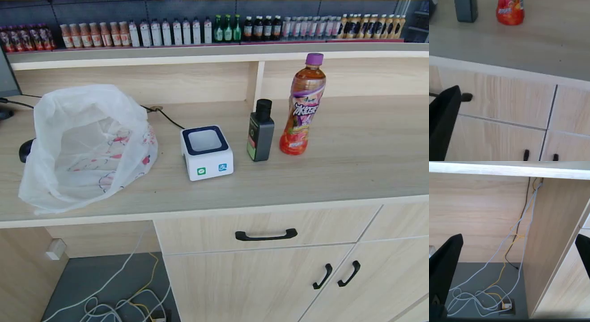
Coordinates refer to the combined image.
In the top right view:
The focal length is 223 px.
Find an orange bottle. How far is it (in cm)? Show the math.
Location: (510, 2)
Endpoints: (498, 1), (523, 1)
Size in the image = 523 - 498 = 25 px
Actual size: about 5.1 cm
Depth = focal length * actual size / size in the image = 223 * 5.1 / 25 = 45.5 cm
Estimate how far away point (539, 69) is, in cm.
39.8
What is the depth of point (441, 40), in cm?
43.2
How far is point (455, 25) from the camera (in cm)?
47.8
